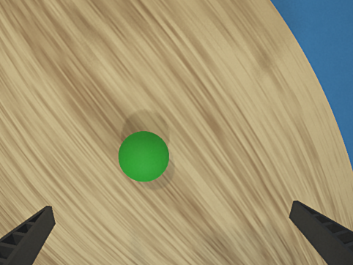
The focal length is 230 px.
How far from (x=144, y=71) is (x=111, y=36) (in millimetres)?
41

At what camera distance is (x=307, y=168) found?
20.7cm

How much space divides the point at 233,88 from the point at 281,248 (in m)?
0.197

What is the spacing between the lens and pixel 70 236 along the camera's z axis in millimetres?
218

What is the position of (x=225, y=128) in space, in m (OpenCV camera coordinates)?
(0.042, -0.004, 0.195)

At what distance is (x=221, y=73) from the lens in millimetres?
184

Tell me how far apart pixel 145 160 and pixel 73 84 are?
93 mm

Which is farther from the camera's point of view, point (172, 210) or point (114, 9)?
point (172, 210)

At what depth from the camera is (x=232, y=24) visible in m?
0.175

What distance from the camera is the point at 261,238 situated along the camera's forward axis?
0.740 ft

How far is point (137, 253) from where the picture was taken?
0.737 ft

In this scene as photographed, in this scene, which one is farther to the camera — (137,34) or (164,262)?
(164,262)

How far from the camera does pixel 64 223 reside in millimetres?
214

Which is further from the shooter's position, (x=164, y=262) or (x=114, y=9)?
(x=164, y=262)

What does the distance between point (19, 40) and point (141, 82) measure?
12.7 cm

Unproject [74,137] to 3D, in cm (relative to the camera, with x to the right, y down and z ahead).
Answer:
(-9.0, 0.4, 19.3)

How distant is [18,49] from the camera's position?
0.560 feet
